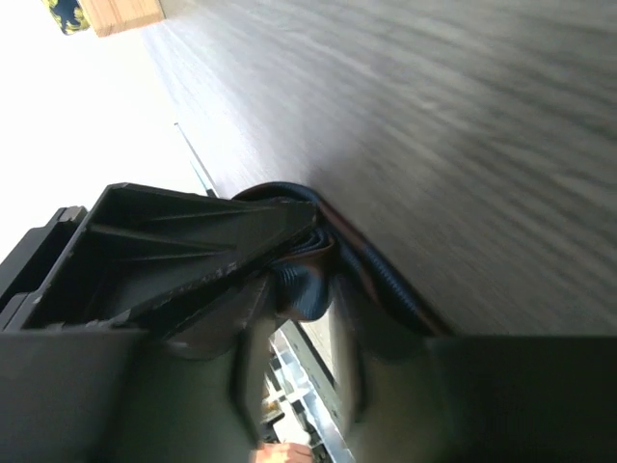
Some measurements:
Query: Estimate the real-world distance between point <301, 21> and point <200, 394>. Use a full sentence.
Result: The straight-line distance between point <301, 21> and point <200, 394> is 9.5 cm.
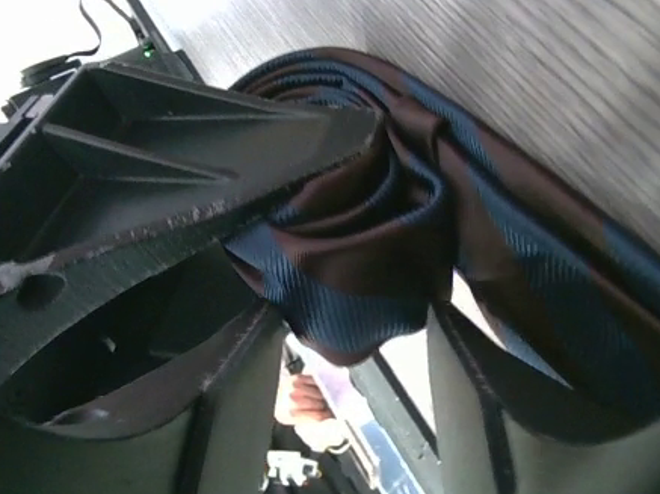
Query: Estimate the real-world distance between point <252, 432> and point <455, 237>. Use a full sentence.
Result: The straight-line distance between point <252, 432> and point <455, 237> is 6.0 cm.
